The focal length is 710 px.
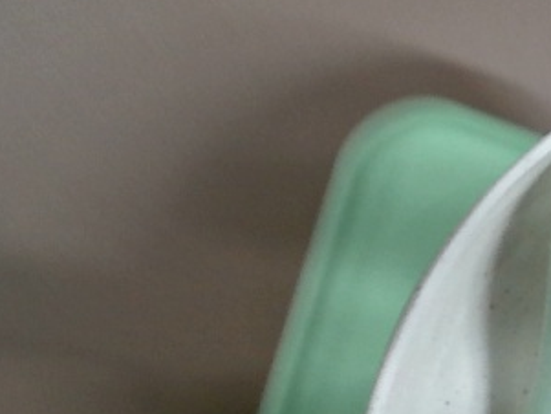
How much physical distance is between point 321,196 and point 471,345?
0.303 feet

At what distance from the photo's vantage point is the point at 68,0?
240mm

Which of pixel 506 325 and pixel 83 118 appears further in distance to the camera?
pixel 83 118

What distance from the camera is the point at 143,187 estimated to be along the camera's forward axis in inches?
9.88

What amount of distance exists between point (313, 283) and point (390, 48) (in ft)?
0.290

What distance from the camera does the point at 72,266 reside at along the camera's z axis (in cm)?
25.2

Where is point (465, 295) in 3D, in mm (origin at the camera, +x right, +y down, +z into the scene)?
(50, 23, 180)

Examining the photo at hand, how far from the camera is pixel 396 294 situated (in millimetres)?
263

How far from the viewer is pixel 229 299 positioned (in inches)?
10.23

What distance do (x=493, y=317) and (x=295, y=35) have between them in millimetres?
121

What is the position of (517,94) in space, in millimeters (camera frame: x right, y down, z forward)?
(91, -43, 261)

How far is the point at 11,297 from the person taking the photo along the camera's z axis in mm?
251

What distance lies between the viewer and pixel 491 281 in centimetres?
18.2

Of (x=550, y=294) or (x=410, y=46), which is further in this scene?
(x=410, y=46)

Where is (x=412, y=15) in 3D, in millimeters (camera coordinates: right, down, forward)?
(49, -68, 253)

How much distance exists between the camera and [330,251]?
0.258 metres

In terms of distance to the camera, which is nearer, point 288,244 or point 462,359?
point 462,359

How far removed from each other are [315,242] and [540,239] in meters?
0.098

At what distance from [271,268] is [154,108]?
0.220ft

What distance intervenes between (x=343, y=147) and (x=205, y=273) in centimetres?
6.6

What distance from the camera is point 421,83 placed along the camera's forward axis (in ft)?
0.842
